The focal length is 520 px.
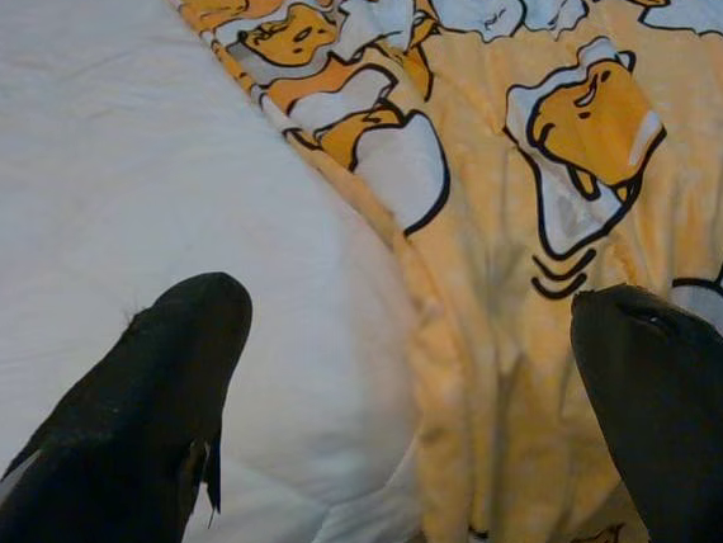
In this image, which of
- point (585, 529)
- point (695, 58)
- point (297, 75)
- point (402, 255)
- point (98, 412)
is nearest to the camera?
point (98, 412)

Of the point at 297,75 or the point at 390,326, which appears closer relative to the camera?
the point at 390,326

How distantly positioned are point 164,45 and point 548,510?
25.32 inches

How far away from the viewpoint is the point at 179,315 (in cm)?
8.0

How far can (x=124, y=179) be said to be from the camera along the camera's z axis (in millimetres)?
450

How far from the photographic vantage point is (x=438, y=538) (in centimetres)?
28.9

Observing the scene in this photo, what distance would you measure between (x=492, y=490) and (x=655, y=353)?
0.24 metres

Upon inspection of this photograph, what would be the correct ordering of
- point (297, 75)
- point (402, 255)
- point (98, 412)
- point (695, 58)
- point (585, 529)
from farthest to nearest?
1. point (297, 75)
2. point (695, 58)
3. point (585, 529)
4. point (402, 255)
5. point (98, 412)

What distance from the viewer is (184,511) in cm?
7.3

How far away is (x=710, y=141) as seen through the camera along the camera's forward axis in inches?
14.81

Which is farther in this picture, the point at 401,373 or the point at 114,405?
the point at 401,373

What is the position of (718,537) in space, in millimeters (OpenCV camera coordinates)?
(43, 32, 61)

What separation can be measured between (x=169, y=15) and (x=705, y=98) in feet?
2.12

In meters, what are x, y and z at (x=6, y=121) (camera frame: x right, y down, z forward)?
(-0.382, -0.162, 0.552)

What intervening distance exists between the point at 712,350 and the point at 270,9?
0.68 meters

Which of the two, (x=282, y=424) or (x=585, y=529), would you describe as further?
(x=585, y=529)

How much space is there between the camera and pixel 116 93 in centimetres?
56.2

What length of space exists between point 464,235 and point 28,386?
0.936 ft

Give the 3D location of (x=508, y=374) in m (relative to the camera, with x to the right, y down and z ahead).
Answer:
(0.082, 0.059, 0.288)

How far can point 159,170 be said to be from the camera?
452 millimetres

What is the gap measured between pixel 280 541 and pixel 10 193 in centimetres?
38.7

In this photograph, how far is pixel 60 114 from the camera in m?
0.55

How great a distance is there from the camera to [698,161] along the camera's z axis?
36.1 centimetres
